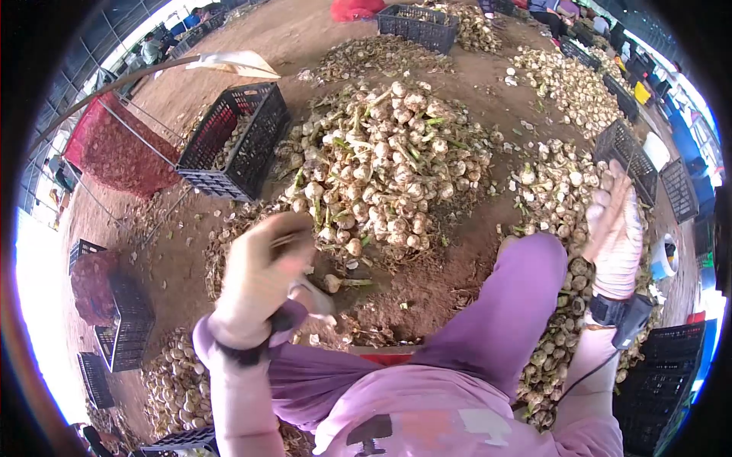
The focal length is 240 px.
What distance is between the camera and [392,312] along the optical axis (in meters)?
0.671

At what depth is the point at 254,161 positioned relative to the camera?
0.730 m

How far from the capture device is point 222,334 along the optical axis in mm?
178

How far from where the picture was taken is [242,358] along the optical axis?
7.20 inches

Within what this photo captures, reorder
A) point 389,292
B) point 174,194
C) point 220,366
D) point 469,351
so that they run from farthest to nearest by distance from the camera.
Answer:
1. point 174,194
2. point 389,292
3. point 469,351
4. point 220,366

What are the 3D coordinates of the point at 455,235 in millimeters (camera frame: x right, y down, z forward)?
(263, -8, 726)

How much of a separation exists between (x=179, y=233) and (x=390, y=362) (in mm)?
948

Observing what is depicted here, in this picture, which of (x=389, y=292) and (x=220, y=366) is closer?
(x=220, y=366)

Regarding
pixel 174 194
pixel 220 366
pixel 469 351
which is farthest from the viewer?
pixel 174 194

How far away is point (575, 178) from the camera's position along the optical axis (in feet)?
2.126

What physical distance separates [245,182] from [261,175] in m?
0.100

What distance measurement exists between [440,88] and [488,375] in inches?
44.00

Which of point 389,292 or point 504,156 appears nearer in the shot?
point 389,292

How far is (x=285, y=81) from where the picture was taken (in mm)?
980

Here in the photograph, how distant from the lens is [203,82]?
1.086 metres

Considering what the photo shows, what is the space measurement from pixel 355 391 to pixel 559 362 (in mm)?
677

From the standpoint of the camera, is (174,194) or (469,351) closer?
(469,351)

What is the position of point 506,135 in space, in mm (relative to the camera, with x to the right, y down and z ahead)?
(587, -457, 847)

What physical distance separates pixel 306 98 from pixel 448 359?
113.3 centimetres

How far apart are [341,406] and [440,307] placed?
45.6 centimetres

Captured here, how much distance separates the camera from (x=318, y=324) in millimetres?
675

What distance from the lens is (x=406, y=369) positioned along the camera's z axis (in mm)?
317

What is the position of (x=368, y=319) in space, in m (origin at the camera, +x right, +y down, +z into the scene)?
(-0.017, 0.243, 0.671)
